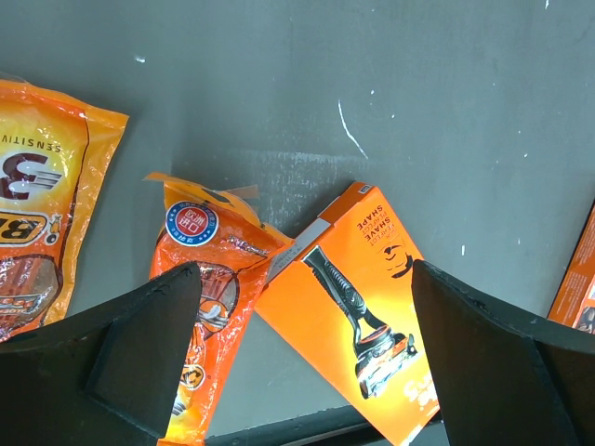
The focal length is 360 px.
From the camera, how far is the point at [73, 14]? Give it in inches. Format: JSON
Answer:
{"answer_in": 6.3}
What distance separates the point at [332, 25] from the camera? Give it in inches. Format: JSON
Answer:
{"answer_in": 8.0}
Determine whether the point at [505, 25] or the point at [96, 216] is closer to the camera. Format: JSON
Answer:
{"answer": "point at [96, 216]"}
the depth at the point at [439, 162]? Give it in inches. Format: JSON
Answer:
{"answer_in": 10.0}
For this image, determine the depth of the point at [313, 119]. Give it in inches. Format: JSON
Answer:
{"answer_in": 8.4}
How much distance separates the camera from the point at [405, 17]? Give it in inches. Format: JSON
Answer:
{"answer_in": 8.6}
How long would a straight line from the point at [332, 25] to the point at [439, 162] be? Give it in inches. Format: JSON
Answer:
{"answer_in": 4.6}
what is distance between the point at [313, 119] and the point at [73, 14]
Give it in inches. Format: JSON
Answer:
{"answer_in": 4.9}
